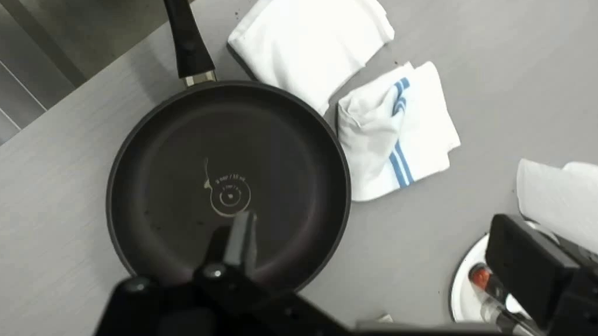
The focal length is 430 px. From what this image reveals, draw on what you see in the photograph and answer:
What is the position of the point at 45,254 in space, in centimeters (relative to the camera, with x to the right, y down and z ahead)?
(-33.5, 11.5, 55.3)

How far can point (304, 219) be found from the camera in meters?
0.626

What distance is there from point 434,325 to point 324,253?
0.956 feet

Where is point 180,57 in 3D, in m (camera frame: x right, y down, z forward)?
(-0.127, -0.118, 0.458)

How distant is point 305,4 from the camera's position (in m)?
0.546

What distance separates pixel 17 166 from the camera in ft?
1.710

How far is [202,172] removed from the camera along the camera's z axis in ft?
1.877

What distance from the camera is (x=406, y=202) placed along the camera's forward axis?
672 millimetres

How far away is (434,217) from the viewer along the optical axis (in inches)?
27.24

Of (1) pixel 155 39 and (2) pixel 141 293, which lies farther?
(1) pixel 155 39

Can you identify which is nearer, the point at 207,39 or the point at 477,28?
the point at 207,39

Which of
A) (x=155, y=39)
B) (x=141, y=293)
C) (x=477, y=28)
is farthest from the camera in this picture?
(x=477, y=28)

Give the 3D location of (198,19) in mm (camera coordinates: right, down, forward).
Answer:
(-124, -184, 533)

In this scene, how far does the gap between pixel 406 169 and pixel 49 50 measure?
99.4 cm

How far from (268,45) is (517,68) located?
39.1 cm

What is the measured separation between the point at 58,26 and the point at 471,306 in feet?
4.142

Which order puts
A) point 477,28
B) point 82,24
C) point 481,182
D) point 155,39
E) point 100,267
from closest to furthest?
1. point 155,39
2. point 100,267
3. point 477,28
4. point 481,182
5. point 82,24

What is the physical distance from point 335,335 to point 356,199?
54.3 centimetres

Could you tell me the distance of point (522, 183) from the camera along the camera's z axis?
2.349 feet

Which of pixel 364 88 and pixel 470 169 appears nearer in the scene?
pixel 364 88

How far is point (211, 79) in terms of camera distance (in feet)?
1.655

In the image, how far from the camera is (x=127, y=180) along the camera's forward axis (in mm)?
536

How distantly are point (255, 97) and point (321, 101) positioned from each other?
0.087 meters
